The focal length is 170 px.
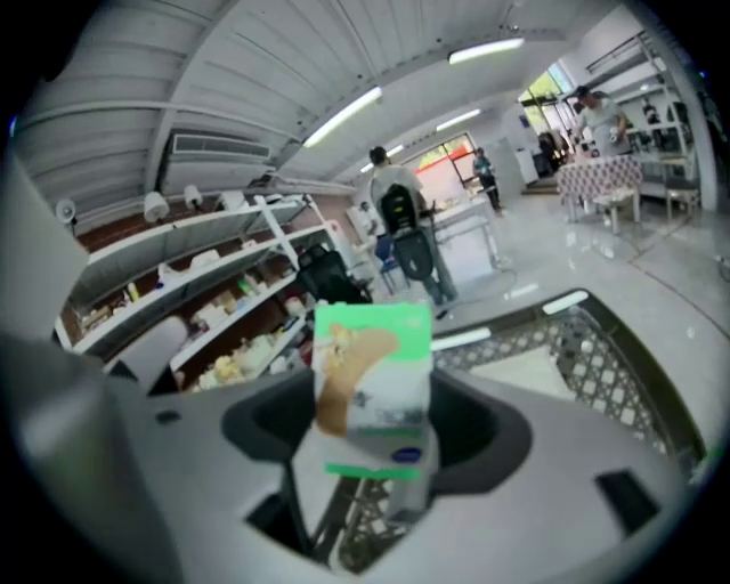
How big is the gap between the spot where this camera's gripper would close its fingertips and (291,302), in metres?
1.826

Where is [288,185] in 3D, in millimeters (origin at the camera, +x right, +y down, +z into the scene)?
(-1565, -1944, 2832)

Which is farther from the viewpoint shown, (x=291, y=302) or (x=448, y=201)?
(x=448, y=201)

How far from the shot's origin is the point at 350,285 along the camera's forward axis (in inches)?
68.59

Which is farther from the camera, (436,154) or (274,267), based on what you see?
(436,154)

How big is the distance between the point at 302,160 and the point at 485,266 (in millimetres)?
3660

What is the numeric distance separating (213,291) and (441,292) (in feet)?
7.974

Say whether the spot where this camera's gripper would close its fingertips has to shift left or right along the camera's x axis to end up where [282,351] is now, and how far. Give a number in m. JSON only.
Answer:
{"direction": "left", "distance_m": 0.799}

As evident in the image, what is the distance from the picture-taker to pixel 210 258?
1.026 m

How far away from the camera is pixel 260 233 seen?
2.233 metres

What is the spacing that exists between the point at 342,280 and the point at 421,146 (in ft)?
18.542

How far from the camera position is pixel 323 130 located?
1737 millimetres

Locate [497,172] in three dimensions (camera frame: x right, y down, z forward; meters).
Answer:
(3.980, -3.530, 3.987)

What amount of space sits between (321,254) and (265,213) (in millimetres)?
796

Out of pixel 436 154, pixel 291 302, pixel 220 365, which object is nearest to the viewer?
pixel 220 365

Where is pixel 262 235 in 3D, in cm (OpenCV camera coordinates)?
(-158.6, -75.9, 225.5)

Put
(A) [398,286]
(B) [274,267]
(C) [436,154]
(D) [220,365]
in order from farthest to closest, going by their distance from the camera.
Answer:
1. (C) [436,154]
2. (A) [398,286]
3. (B) [274,267]
4. (D) [220,365]

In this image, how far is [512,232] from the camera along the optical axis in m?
2.277

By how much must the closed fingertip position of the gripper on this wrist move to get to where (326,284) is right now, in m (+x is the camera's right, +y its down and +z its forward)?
(-0.437, -0.073, 1.642)

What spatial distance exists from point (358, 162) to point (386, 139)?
3.134 feet

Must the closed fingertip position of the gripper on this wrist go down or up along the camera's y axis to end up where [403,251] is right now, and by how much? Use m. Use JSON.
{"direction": "up", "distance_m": 0.359}

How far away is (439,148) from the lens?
4.575 metres

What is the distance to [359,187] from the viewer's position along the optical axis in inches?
212.82

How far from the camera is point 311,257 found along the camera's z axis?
1.790 m

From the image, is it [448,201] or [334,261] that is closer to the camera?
[334,261]

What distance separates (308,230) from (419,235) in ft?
5.247

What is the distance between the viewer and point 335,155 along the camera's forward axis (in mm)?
3269
